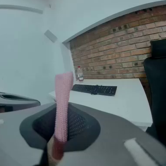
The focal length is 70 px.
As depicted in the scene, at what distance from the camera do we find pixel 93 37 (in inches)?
30.28

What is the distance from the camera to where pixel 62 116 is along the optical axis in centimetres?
8.2

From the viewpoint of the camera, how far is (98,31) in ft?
2.310

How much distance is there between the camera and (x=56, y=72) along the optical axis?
3.139ft

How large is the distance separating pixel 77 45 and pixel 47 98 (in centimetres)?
94.0

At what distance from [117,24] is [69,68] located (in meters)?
0.915

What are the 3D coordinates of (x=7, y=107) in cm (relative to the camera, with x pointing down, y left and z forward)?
(5.0, 11.8, 6.3)

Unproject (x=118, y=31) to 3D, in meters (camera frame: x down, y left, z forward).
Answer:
(-0.540, -0.447, 0.593)

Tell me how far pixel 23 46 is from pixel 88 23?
88.3 cm

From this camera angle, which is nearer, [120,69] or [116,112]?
[116,112]

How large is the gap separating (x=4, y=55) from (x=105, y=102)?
1.093 metres

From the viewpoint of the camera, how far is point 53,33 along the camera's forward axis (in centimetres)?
76.8

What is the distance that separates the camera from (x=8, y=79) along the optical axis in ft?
1.437

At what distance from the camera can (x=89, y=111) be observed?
0.250ft

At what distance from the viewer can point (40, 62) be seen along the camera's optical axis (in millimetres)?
729

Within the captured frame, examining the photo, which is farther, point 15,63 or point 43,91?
point 43,91

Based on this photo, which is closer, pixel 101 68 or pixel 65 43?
pixel 101 68
